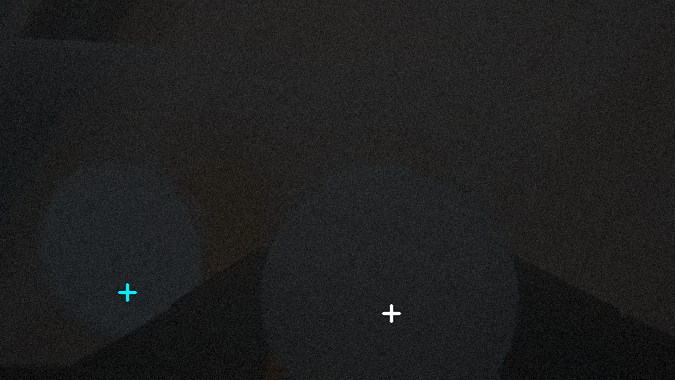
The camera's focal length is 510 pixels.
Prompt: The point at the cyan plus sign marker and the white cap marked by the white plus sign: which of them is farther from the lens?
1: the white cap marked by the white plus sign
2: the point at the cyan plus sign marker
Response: 2

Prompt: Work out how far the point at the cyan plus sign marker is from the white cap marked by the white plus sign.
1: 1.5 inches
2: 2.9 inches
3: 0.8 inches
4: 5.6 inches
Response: 2

